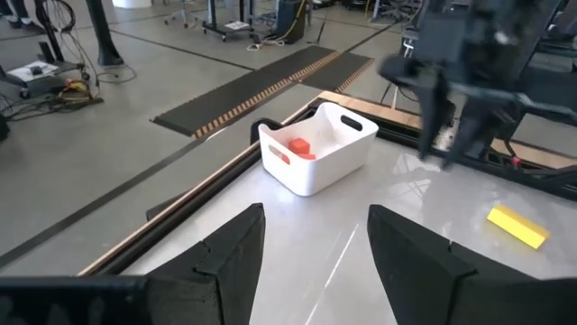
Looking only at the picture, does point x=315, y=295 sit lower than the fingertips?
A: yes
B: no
A
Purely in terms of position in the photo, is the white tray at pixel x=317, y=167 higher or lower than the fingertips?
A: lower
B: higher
B
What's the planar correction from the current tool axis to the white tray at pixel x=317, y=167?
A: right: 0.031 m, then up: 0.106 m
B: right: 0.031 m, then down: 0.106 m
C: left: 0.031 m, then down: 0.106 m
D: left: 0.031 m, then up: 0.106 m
B
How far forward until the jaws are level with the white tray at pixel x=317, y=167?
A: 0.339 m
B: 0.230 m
A
